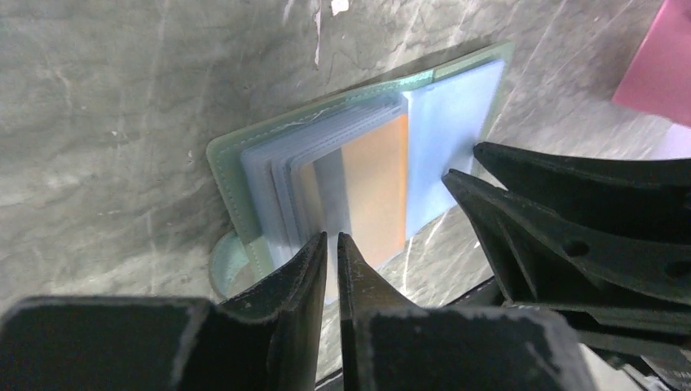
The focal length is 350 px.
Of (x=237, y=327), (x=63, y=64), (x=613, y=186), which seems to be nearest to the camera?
(x=237, y=327)

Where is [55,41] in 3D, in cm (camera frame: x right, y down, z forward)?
(-7.2, -3.9, 8.6)

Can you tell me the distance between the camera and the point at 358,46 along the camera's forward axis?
137 millimetres

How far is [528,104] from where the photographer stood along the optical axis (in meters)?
0.234

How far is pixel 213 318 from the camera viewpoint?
0.037m

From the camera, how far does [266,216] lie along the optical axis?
0.140 m

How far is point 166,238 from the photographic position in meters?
0.132

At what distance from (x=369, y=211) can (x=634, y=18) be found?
265mm

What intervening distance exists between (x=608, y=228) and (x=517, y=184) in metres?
0.048

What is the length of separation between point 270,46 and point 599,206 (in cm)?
16.5

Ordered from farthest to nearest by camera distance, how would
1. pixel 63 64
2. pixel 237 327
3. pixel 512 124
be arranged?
pixel 512 124
pixel 63 64
pixel 237 327

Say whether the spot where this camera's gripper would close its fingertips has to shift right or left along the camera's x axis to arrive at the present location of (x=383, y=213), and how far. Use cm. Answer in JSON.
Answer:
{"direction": "right", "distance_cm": 2.5}

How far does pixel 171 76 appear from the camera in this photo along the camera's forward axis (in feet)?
0.344

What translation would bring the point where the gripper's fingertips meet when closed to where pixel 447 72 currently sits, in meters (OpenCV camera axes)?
(0.056, -0.078, 0.020)

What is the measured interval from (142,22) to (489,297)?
1.332ft

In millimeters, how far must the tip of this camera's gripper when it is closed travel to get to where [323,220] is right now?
10

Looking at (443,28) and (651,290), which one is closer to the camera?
(651,290)

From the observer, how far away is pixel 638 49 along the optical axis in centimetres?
29.0

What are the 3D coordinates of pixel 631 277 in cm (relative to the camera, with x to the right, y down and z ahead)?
(9.7, 2.7, 11.8)

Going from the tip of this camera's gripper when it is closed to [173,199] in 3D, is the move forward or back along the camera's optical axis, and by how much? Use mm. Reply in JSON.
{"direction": "back", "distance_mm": 24}

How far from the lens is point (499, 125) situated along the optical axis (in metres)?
0.226

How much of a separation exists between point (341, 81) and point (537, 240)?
118 mm

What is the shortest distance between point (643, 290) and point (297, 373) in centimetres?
11.6

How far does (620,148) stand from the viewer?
16.23 inches

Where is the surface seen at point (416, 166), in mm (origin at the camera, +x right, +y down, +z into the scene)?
(38, -16, 185)

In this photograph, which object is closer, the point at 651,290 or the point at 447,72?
the point at 651,290

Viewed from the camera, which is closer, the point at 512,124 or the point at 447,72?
the point at 447,72
